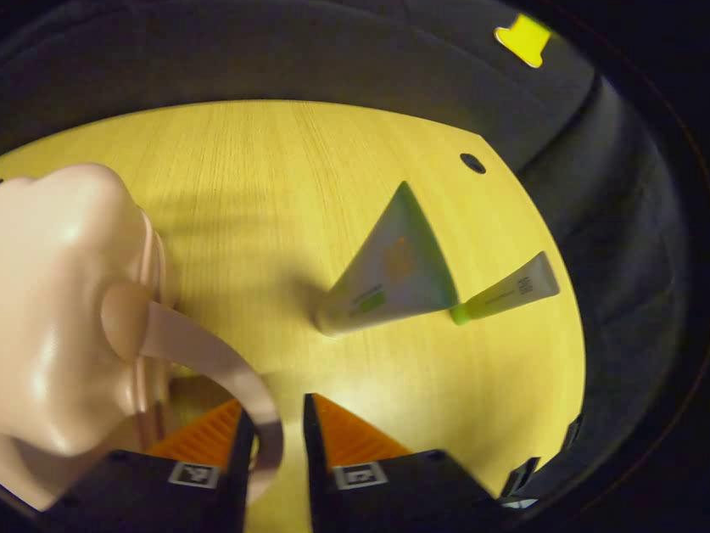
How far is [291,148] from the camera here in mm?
301

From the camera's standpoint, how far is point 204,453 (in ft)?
0.20

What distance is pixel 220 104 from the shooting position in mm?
310

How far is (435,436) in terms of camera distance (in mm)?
203

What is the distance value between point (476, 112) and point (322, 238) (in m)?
0.46

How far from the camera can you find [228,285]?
0.675 ft

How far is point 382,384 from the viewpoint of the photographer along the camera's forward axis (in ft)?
0.69

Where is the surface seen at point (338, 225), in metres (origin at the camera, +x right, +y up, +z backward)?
(-0.015, 0.047, -0.269)

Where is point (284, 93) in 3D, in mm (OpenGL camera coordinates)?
(-87, 312, -339)

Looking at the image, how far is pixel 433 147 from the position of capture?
1.318 feet

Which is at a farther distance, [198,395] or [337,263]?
[337,263]

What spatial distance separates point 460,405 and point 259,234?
0.899ft

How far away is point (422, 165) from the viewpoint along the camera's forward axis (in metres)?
0.36

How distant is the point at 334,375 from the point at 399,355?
2.44 inches

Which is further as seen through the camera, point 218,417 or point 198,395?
point 198,395

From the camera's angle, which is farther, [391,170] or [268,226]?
[391,170]

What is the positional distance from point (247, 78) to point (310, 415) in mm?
448

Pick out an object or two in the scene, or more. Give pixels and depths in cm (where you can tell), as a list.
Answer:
- large wedge-shaped tube (396,270)
- slim tube (506,291): 19.2 cm
